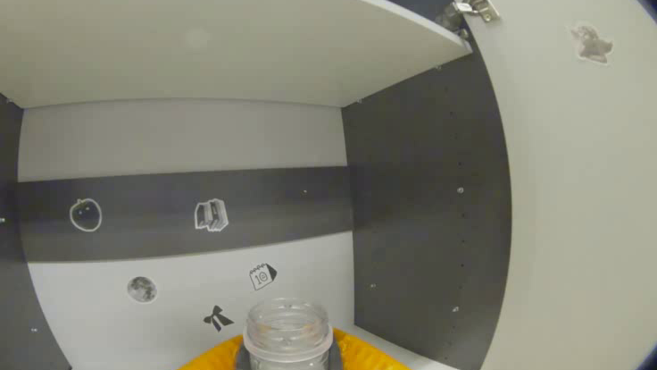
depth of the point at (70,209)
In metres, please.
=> Approx. 0.247 metres
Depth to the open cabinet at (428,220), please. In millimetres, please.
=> Approx. 351 millimetres
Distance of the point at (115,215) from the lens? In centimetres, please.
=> Approx. 28.2 centimetres
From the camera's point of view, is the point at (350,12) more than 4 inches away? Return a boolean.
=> True
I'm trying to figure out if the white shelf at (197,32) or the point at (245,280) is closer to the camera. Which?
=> The white shelf at (197,32)
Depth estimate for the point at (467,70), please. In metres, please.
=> Approx. 0.275 metres
